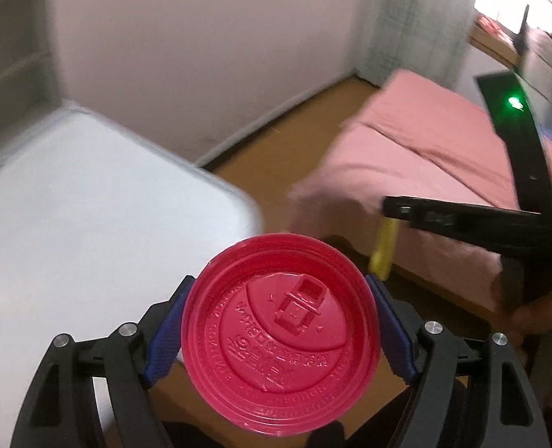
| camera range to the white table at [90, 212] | 17.5 cm. |
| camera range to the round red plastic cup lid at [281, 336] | 10.5 cm. |
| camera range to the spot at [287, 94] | 143.5 cm. |
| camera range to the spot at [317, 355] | 10.2 cm. |
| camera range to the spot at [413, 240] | 56.7 cm. |
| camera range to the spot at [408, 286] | 90.7 cm. |
